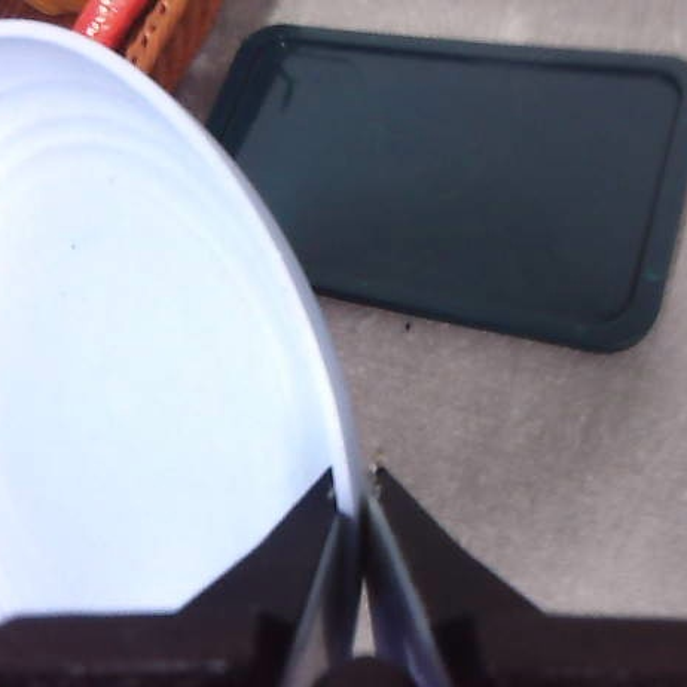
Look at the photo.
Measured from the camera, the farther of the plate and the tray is the tray.
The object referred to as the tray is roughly 0.276 m long.
